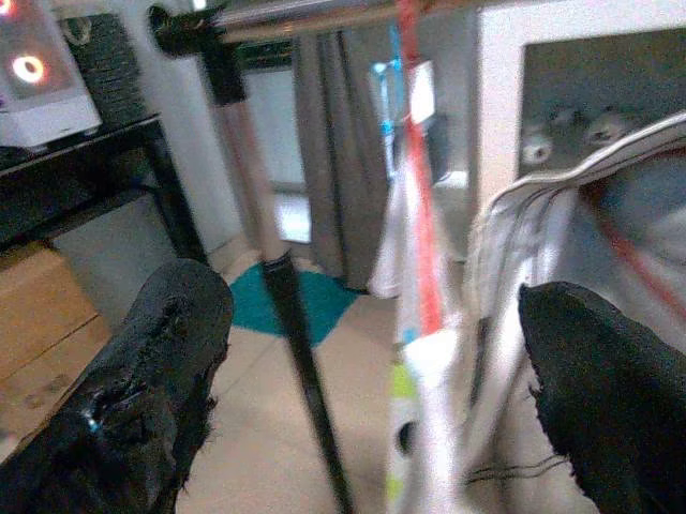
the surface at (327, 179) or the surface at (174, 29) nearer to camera the surface at (174, 29)
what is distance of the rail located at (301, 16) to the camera ~22.3 centimetres
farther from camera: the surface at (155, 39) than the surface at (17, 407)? no
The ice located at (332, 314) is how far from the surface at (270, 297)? not in view
